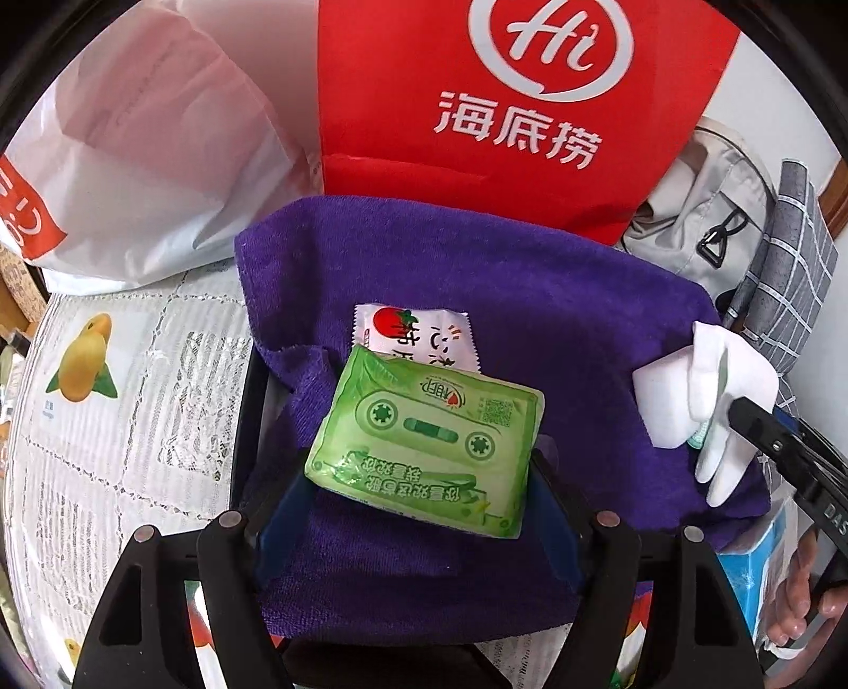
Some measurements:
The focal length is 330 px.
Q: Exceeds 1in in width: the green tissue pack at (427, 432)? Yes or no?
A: Yes.
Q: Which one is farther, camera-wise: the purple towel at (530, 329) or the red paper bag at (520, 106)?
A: The purple towel.
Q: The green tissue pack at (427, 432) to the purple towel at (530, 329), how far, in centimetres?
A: About 11.4cm.
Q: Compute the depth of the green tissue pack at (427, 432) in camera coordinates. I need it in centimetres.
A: About 10.1cm.
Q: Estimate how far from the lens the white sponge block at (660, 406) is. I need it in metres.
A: About 0.151m.
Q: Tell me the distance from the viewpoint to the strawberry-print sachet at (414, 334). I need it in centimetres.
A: About 16.1cm.
